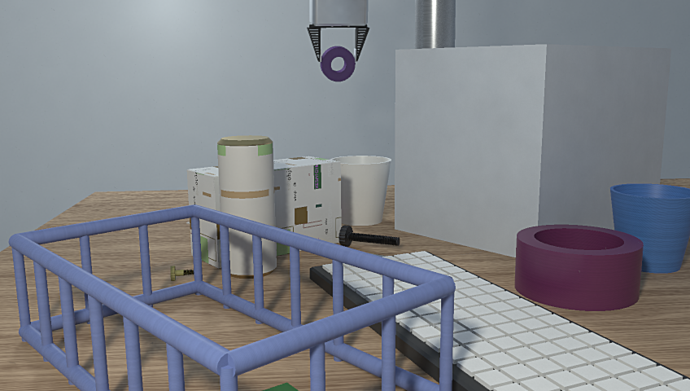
- How far from the camera would you say the cup seen at (363, 188) is? (Unit: centimetres) Tell me briefly.
- I'd say 82.3 cm.
- From this vantage point, how far off is the keyboard seen at (503, 337)? (Unit: centimetres) Tell me briefly.
- Somewhere near 44.8 cm.
- Do you think the can seen at (247, 197) or point (651, 160) is closer to the camera? Tell me briefly.
- That would be the can seen at (247, 197).
